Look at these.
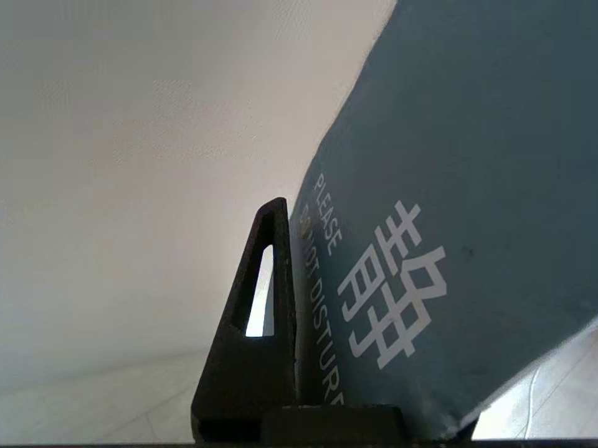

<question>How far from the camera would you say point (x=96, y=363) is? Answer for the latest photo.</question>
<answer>0.747 meters.</answer>
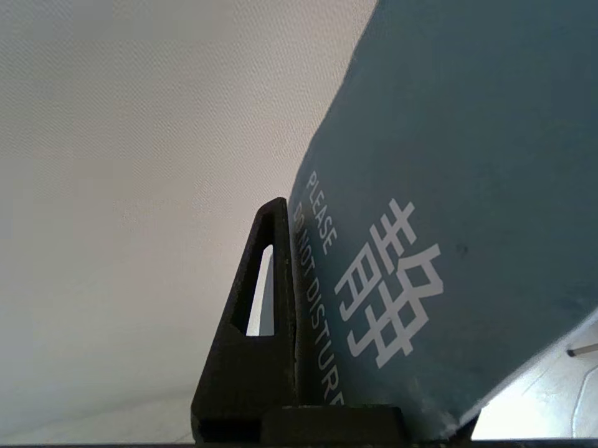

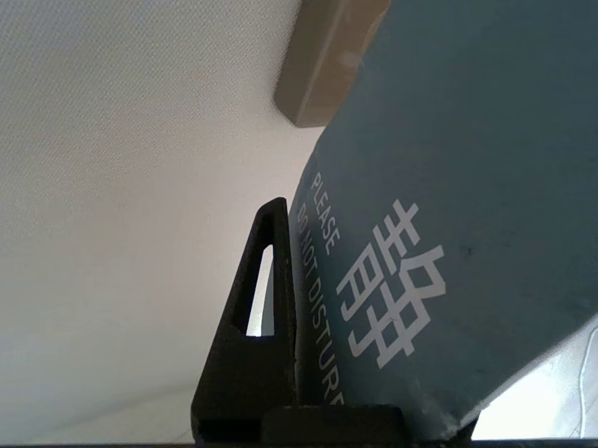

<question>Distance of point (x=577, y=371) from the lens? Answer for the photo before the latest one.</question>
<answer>1.373 meters.</answer>
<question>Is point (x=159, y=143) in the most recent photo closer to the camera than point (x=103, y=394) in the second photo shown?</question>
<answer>Yes.</answer>
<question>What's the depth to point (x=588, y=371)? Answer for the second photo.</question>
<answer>1.391 meters.</answer>
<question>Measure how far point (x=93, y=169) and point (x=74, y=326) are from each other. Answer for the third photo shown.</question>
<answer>0.231 meters.</answer>
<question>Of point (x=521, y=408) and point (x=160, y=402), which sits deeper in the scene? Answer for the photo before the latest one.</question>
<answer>Point (x=521, y=408).</answer>
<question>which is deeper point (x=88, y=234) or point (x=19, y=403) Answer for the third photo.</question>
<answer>Point (x=19, y=403).</answer>
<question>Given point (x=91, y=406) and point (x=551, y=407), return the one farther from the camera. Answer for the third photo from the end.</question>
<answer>Point (x=551, y=407).</answer>
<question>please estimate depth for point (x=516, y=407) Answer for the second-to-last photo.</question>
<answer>1.231 meters.</answer>
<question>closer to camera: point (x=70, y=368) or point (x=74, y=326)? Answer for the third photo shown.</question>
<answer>Point (x=74, y=326).</answer>
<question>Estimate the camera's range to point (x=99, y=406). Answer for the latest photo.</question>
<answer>0.753 meters.</answer>
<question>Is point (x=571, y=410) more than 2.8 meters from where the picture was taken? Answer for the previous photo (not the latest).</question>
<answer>No.</answer>
